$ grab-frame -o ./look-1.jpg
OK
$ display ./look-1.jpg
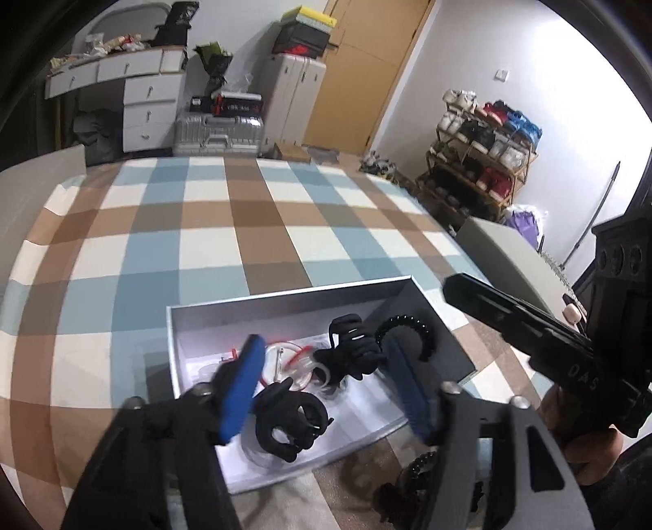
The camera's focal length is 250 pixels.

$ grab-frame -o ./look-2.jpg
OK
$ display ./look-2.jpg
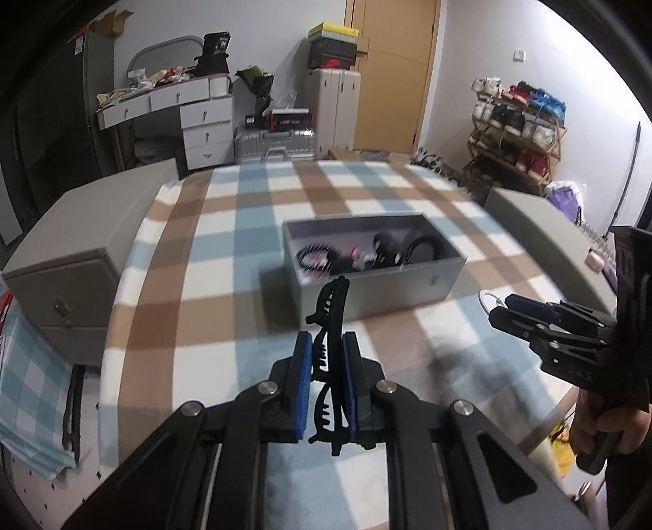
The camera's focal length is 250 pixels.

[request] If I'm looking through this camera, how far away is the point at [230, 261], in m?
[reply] 0.300 m
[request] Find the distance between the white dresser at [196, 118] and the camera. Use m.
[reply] 1.167 m
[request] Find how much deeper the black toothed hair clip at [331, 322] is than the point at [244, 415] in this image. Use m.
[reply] 0.058 m
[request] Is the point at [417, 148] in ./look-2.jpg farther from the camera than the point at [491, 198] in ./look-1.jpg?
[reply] yes
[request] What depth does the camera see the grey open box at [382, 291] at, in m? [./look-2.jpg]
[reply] 0.232 m
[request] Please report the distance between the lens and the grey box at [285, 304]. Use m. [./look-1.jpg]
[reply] 0.155 m
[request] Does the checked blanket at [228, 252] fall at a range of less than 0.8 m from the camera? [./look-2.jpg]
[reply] yes
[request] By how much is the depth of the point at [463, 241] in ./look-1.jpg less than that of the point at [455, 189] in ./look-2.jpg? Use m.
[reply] 0.086 m
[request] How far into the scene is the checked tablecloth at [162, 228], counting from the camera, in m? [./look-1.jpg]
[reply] 0.235 m
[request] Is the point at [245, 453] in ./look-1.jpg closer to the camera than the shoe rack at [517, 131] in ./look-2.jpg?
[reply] yes
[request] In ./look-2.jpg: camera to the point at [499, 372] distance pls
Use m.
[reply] 0.211 m
